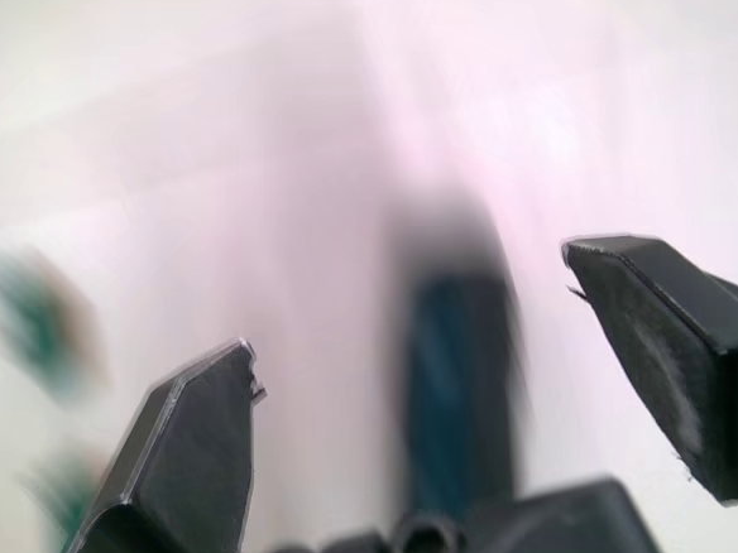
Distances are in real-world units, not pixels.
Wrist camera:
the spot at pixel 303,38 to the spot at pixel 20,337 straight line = 6 in
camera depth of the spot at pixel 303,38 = 7 in
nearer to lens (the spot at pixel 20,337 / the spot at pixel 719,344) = The spot at pixel 719,344
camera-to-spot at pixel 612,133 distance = 6 in
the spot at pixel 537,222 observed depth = 6 in
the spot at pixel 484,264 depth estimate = 6 in
